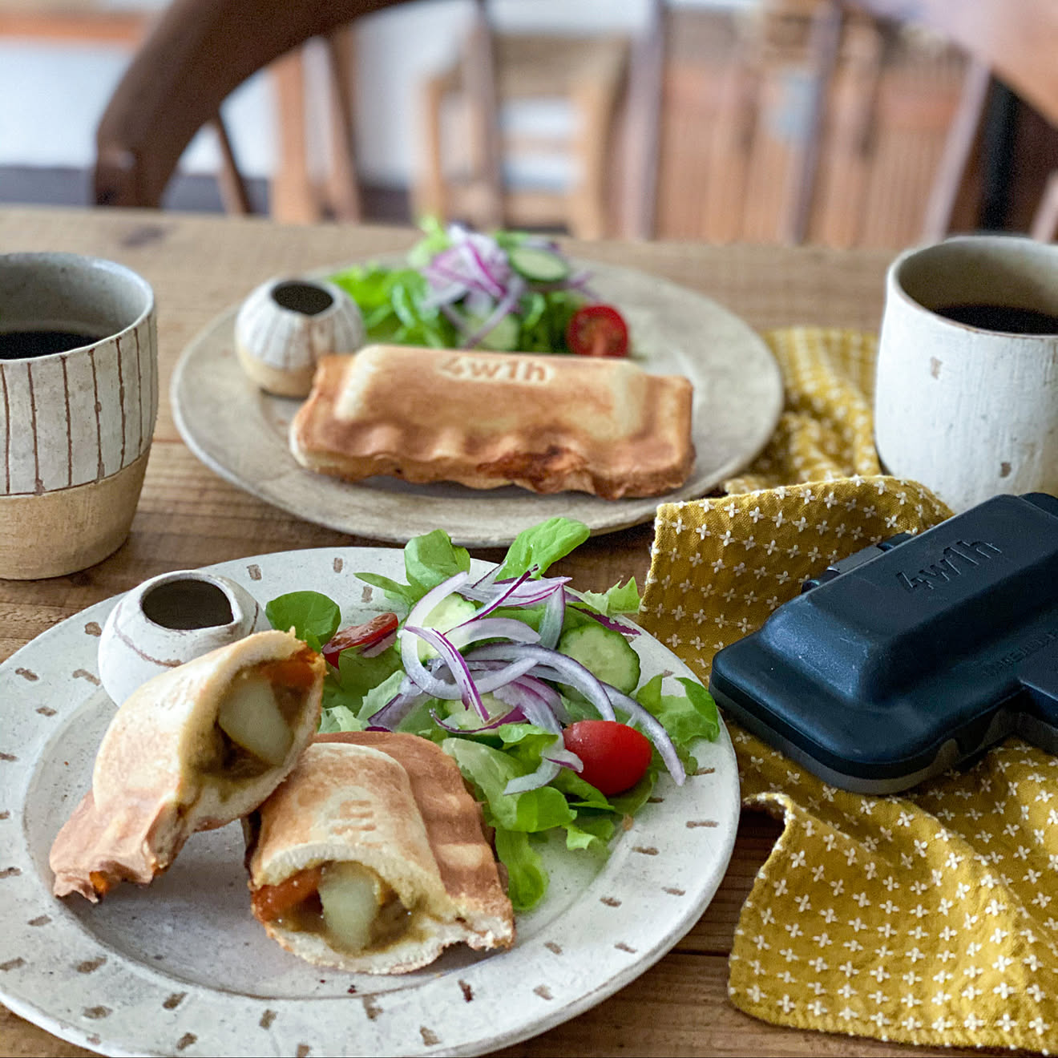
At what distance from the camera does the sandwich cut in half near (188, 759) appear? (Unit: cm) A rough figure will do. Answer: I'd estimate 53cm.
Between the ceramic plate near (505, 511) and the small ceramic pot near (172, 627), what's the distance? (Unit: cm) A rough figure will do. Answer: Roughly 17cm in a straight line.
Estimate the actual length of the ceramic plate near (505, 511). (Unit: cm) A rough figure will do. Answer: 23cm.
